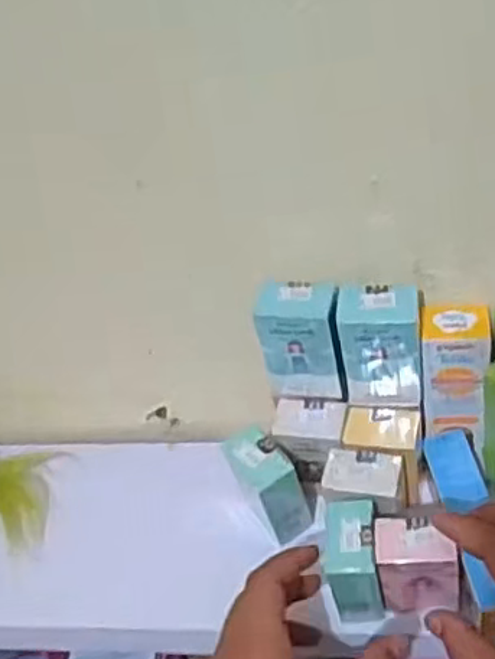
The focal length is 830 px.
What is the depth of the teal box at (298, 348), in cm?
52.2
